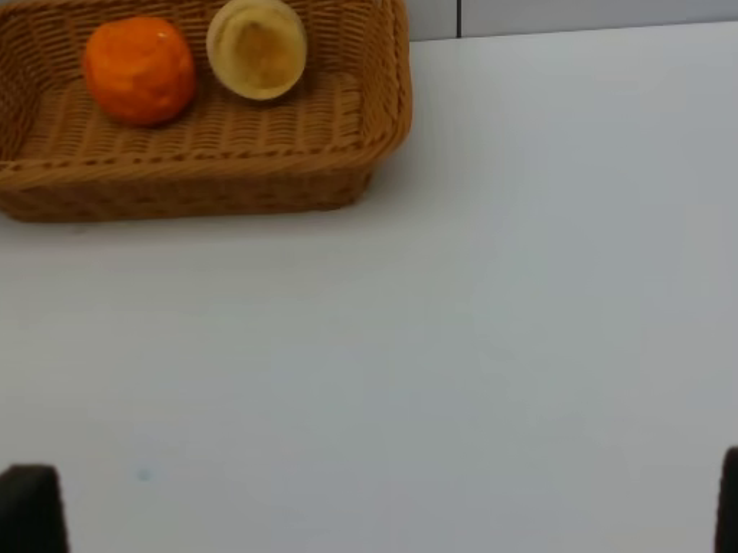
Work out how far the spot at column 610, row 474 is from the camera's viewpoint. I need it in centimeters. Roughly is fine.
~40 centimeters.
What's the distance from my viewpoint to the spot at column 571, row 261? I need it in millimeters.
~496 millimeters.
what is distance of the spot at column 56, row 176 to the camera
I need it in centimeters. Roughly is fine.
~47 centimeters.
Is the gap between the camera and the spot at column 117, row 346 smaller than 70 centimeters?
Yes.
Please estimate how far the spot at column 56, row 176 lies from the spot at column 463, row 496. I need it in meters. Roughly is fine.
~0.27 meters.
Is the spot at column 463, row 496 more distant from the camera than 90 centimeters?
No.
